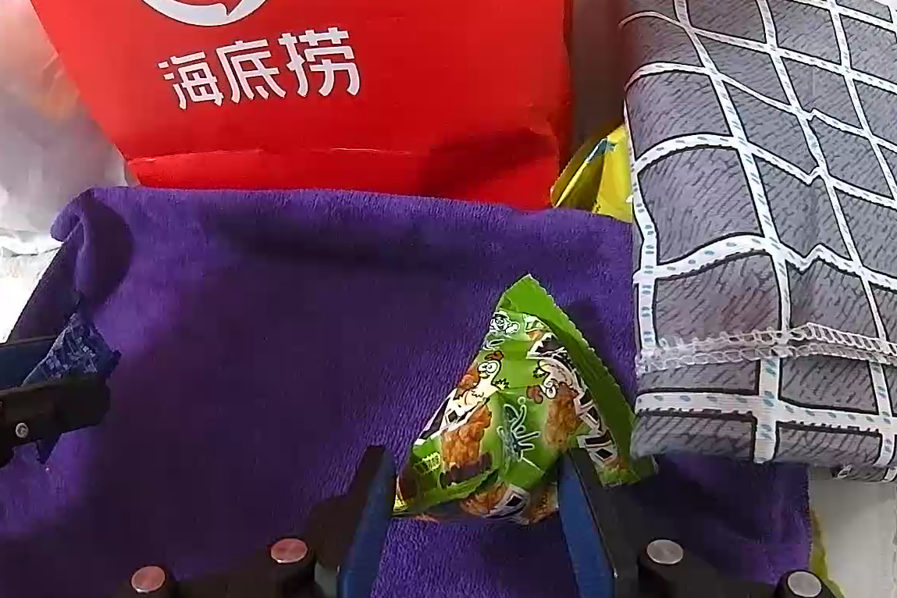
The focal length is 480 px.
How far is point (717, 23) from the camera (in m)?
0.160
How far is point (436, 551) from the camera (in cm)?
13.8
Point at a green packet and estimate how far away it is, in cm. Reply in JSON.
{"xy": [534, 396], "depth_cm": 11.3}
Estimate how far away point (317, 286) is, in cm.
19.3
